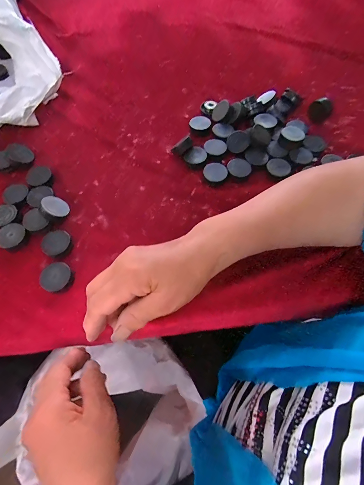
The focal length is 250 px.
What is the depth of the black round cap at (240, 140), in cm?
35.8
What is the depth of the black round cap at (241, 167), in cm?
34.8
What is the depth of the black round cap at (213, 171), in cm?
34.1
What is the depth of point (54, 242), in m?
0.29
